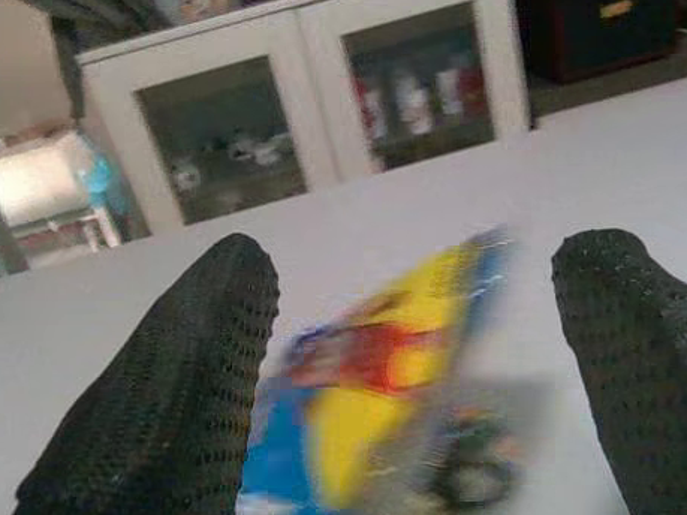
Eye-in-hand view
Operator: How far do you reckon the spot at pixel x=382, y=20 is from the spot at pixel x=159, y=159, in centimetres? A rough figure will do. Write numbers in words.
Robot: Forty-two centimetres.
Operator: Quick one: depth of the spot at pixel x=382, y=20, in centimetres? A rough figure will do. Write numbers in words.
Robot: Ninety-three centimetres.
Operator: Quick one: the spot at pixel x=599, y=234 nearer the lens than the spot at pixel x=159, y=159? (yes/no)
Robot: Yes.
